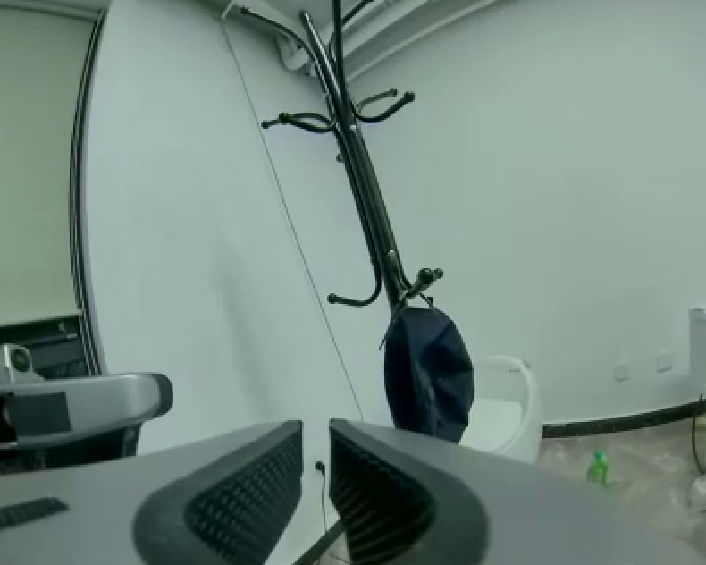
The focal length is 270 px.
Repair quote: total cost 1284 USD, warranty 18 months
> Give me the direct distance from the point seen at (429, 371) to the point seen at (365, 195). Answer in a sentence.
The actual distance between the point seen at (429, 371) and the point seen at (365, 195) is close to 0.311 m.
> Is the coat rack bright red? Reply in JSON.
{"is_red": false, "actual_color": "black"}
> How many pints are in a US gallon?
There are 8 US pints in one US gallon.
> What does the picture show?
A gripper's view of a pale-walled room with a black coat rack holding a dark fabric item, a white chair behind it and a green bottle on the floor.
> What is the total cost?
1284 USD
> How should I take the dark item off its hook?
Lift it gently up and clear of the hook before pulling it away, so the rack doesn't tip.
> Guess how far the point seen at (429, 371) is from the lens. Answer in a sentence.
The z-distance from the camera to the point seen at (429, 371) is 0.358 m.
